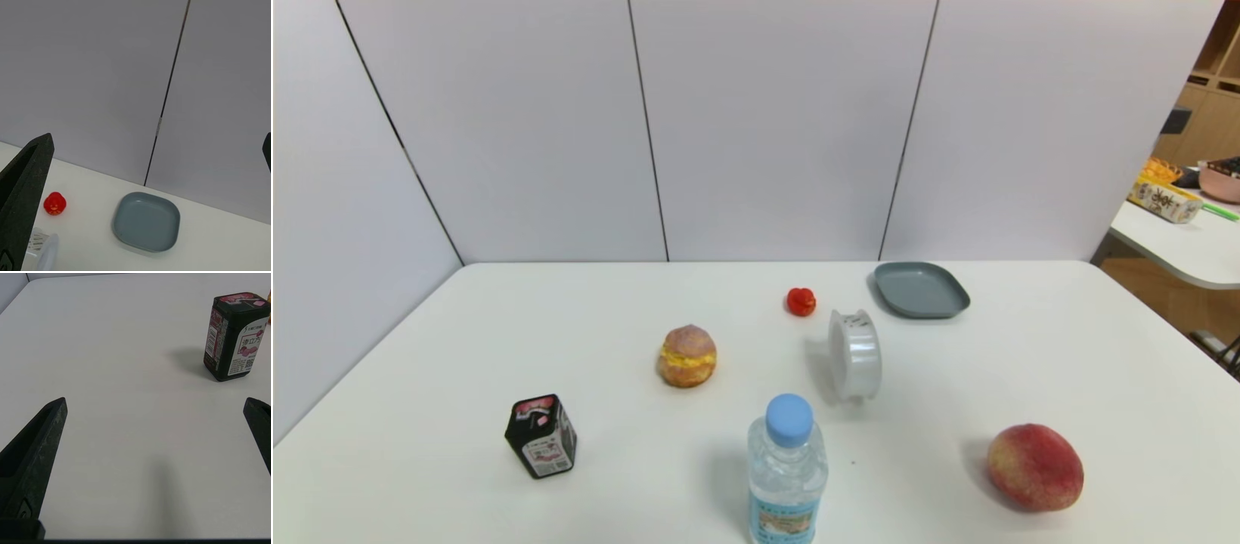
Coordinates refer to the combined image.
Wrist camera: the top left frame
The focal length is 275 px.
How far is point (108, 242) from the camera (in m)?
0.556
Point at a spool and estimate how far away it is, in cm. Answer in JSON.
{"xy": [42, 255], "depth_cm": 43.2}
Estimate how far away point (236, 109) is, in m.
0.483
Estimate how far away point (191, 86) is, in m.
0.479
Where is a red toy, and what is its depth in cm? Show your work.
Pixel: (55, 203)
Opposite edges: (47, 212), (62, 196)
Size in pixels = sqrt((62 - 47)^2 + (212 - 196)^2) = 22 px
True size ≈ 4.6 cm
Distance = focal length * true size / size in pixels = 275 * 4.6 / 22 = 57.5 cm
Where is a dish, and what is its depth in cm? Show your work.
Pixel: (146, 221)
Opposite edges: (114, 213), (178, 231)
Size in pixels = sqrt((178 - 114)^2 + (231 - 213)^2) = 66 px
True size ≈ 14.2 cm
Distance = focal length * true size / size in pixels = 275 * 14.2 / 66 = 59.2 cm
